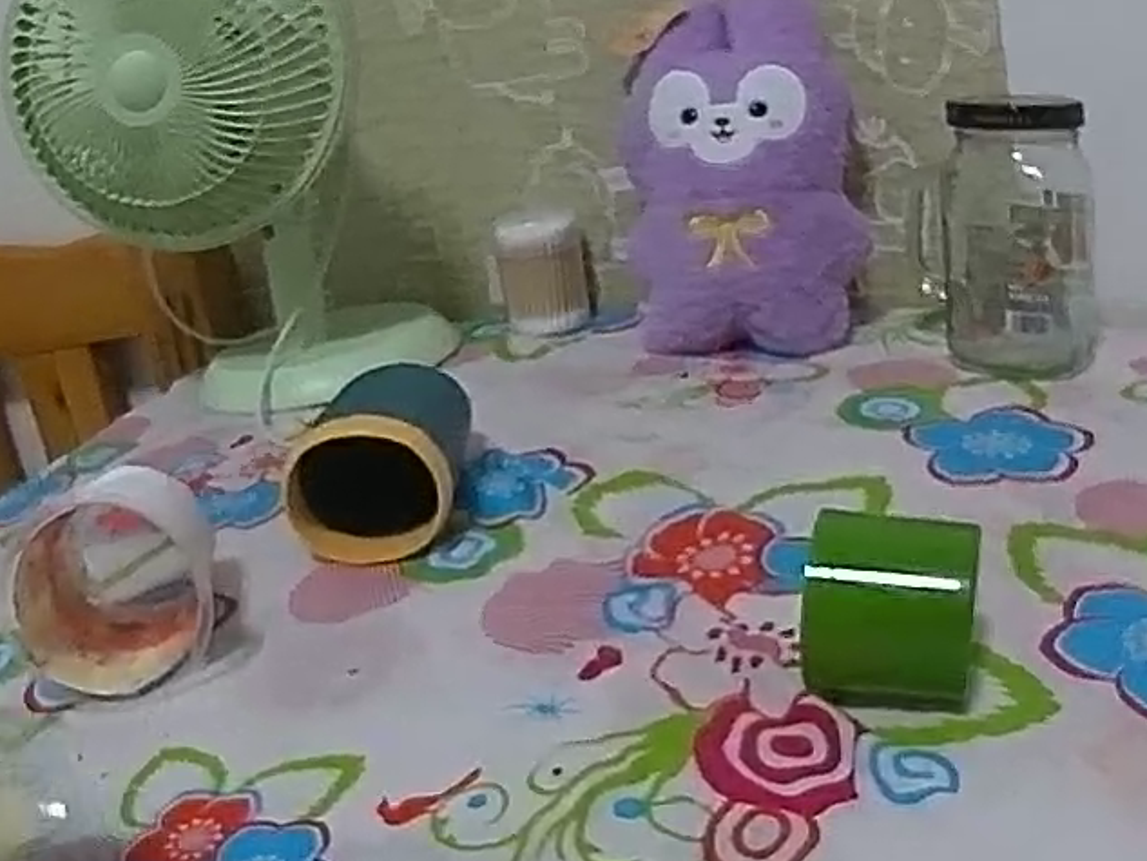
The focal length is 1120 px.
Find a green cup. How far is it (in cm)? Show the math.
Location: (890, 608)
Edges: (884, 710), (894, 516)
Apparent span = √((894 - 884)² + (710 - 516)²) = 194 px
True span ≈ 5.3 cm
Depth = focal length × true span / apparent span = 1120 × 5.3 / 194 = 30.6 cm
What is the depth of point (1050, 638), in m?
0.322
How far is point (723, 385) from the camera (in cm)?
57.4
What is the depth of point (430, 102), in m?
0.707
